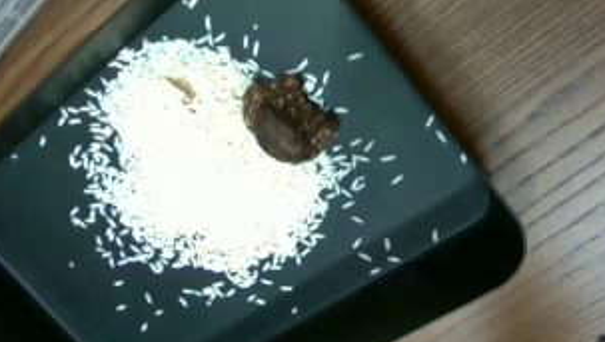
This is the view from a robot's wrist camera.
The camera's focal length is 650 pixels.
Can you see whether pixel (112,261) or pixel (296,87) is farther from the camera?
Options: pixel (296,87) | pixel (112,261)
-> pixel (112,261)
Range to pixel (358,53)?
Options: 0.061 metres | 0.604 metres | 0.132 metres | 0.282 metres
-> 0.282 metres
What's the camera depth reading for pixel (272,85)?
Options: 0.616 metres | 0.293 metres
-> 0.293 metres
